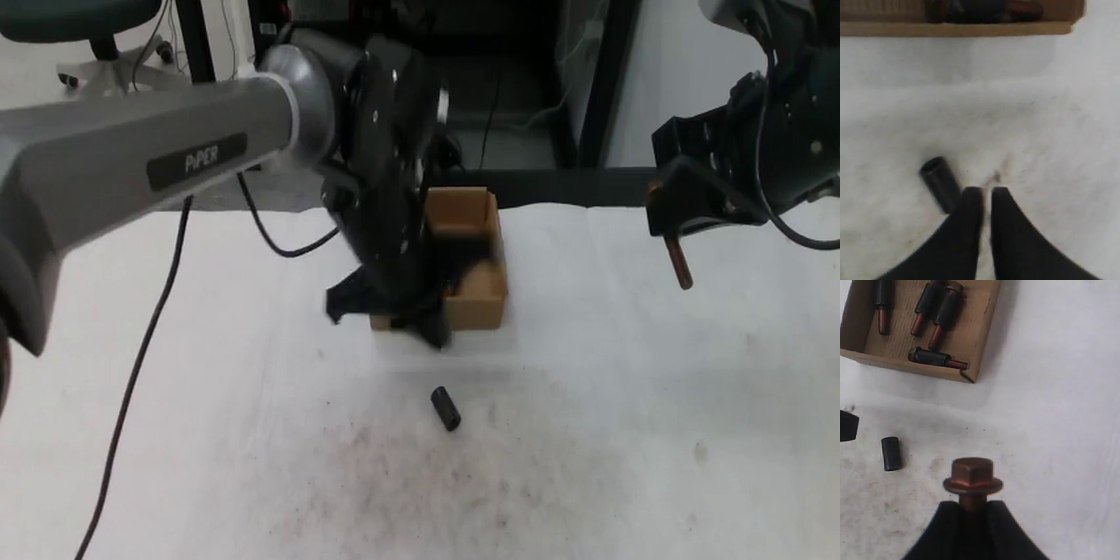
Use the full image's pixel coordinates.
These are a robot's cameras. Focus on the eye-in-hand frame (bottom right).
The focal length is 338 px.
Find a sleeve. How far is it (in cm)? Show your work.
Location: (890, 454)
Endpoints: (890, 436), (893, 471)
Size in pixels = sqrt((893 - 890)**2 + (471 - 436)**2) = 35 px
Actual size ~ 3.7 cm
Distance = focal length * actual size / size in pixels = 338 * 3.7 / 35 = 35.7 cm
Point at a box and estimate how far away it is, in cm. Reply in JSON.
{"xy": [848, 322], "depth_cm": 37.9}
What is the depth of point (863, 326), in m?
0.397
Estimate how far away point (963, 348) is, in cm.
36.4
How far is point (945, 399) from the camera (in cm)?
36.1
